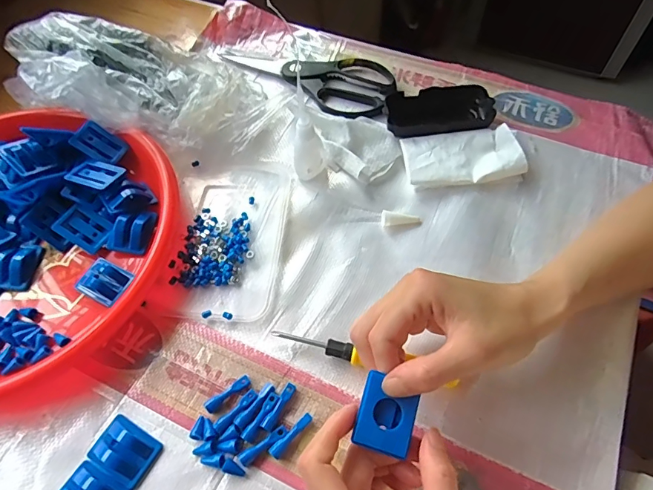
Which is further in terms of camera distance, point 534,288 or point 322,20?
point 322,20

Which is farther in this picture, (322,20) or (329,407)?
(322,20)

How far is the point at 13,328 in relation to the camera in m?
0.362

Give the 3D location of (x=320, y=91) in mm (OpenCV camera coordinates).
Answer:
(-7, -174, 500)

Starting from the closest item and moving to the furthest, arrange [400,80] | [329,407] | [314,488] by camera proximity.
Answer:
[314,488] < [329,407] < [400,80]

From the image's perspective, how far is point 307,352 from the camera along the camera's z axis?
1.161 feet

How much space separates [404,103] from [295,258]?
20.7 cm

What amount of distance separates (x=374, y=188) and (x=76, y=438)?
0.325m

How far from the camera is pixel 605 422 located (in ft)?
1.047

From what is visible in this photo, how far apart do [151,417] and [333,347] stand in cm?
14.7

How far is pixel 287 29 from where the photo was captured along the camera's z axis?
580 millimetres

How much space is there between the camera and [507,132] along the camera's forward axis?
1.452 feet

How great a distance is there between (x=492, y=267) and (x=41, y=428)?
384 mm

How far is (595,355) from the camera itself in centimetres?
34.0

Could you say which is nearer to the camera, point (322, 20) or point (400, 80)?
point (400, 80)

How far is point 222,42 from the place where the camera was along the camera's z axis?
22.33 inches

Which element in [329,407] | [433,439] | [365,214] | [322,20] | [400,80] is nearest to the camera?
[433,439]

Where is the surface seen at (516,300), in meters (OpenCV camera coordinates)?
(0.124, 0.036, 0.285)

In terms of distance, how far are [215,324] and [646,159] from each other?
1.499 ft

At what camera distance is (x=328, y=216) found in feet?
1.385

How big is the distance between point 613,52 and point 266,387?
2.624 metres

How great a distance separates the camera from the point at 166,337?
1.202 ft

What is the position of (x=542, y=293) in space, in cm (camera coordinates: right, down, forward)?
(14.3, 3.2, 29.2)
